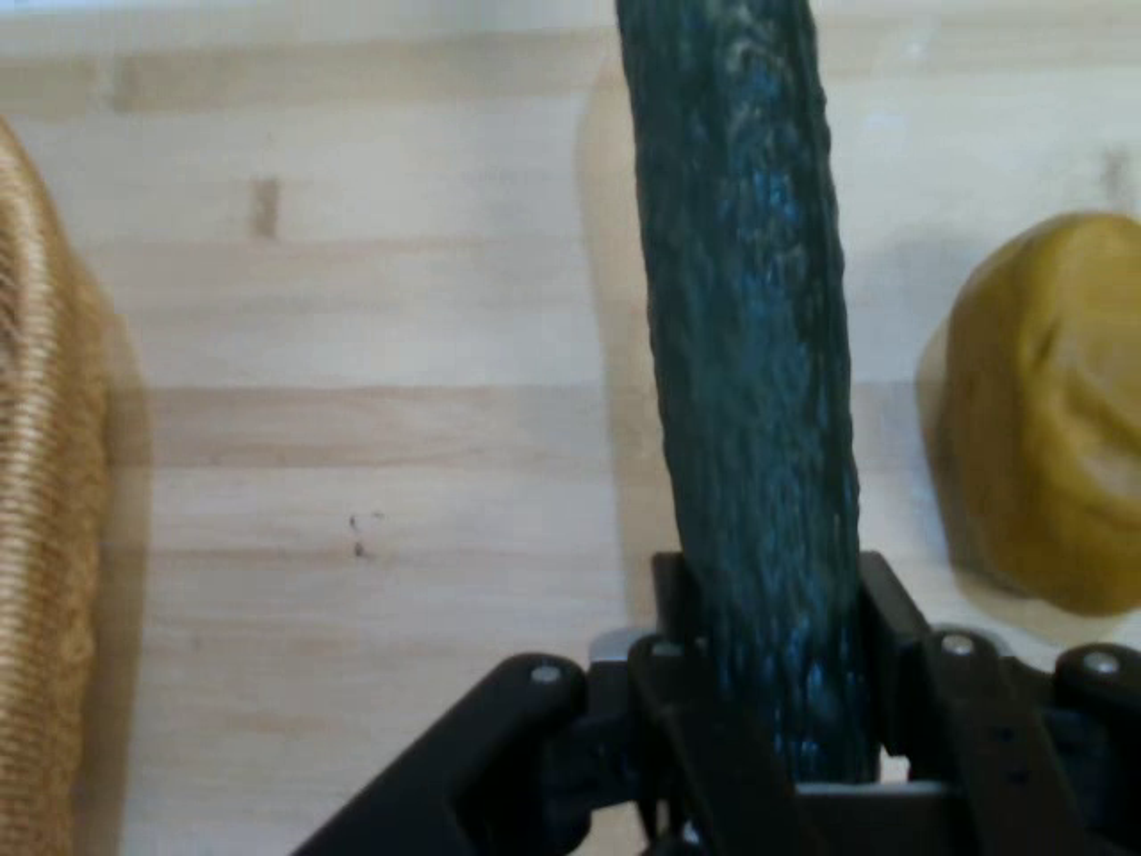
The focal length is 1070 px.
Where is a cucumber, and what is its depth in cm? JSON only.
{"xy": [742, 254], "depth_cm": 15.2}
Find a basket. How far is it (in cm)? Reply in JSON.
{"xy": [54, 464], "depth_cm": 23.9}
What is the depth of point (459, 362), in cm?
30.3
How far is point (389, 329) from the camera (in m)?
0.309
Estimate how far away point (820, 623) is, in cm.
15.4
